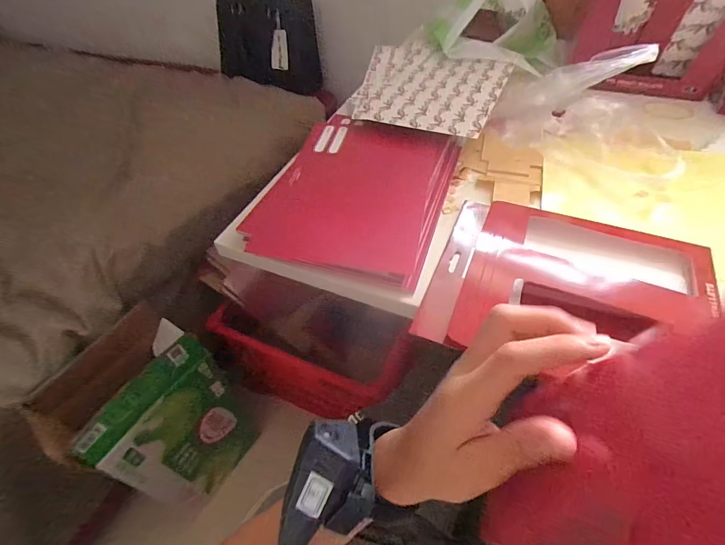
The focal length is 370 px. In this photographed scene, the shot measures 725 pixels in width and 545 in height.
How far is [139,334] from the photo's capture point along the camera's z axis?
0.57 m

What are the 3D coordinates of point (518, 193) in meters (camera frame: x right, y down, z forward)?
(0.183, -0.093, 0.436)

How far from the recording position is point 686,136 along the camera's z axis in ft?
1.65

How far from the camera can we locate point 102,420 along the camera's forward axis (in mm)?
443

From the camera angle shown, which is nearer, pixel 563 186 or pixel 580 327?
pixel 580 327

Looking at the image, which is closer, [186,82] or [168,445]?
[168,445]

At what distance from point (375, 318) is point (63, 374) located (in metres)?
0.49

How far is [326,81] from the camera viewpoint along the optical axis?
101.5cm

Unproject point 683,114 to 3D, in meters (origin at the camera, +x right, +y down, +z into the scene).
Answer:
(0.478, -0.234, 0.551)

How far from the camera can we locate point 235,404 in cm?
71.0

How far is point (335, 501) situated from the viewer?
204 millimetres

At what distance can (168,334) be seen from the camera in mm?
617

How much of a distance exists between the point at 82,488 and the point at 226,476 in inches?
9.25

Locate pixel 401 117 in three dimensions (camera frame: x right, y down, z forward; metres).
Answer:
(0.053, -0.211, 0.504)

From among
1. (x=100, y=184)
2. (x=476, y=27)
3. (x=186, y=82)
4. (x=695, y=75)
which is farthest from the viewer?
(x=186, y=82)

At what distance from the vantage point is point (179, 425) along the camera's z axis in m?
0.57

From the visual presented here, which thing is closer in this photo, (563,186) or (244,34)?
(563,186)

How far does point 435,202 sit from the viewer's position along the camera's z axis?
0.43 metres

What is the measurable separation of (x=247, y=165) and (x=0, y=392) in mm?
562

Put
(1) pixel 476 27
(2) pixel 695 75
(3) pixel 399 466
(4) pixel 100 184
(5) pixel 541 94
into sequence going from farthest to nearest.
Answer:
(1) pixel 476 27
(4) pixel 100 184
(2) pixel 695 75
(5) pixel 541 94
(3) pixel 399 466

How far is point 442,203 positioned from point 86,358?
0.52m

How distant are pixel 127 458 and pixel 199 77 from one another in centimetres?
86.3

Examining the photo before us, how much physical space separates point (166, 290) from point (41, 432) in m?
0.25
